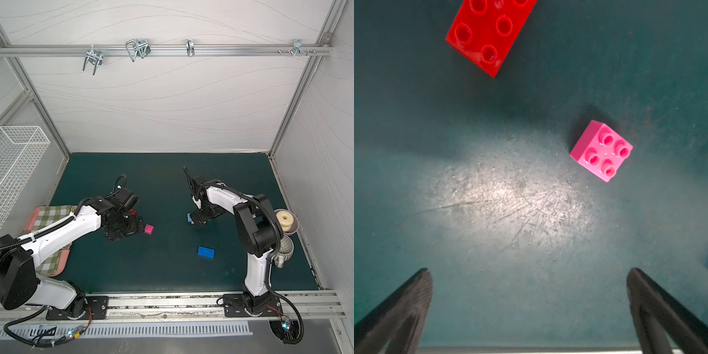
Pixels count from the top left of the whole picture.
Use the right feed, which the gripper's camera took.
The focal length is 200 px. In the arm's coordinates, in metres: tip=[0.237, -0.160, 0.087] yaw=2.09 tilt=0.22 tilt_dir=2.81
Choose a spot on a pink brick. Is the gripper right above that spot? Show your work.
Pink brick: pixel (600, 149)
Going straight down, the gripper lands at: (514, 206)
Gap right in the image ≈ 0.062 m
Gap up in the image ≈ 0.046 m
Image right, in the arm's axes = (cos(yaw), sin(yaw)) = (cos(2.09), sin(2.09)) = (-0.496, 0.868)
Image up, in the arm's axes = (-sin(yaw), cos(yaw)) = (-0.868, -0.496)
Move = gap right × image right + gap up × image up = 0.062 × (-0.496, 0.868) + 0.046 × (-0.868, -0.496) = (-0.071, 0.031) m
Goal = tip + move = (0.237, -0.160) + (-0.071, 0.031) = (0.166, -0.129) m
Distance to move = √((-0.071)² + 0.031²) = 0.077 m
Lined up (within 0.02 m)? 0.077 ≥ 0.02, so no
